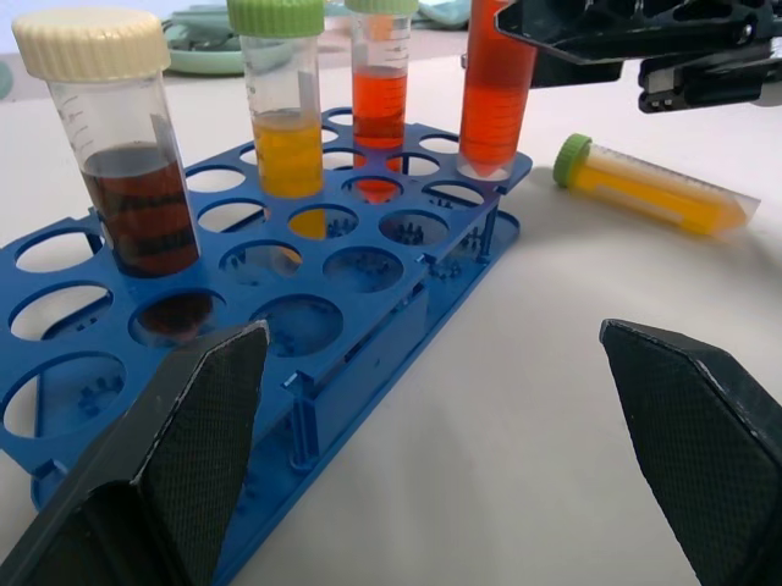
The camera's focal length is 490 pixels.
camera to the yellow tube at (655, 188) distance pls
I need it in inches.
12 in
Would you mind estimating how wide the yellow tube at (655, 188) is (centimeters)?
3 cm
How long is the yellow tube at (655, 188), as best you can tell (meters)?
0.11 m
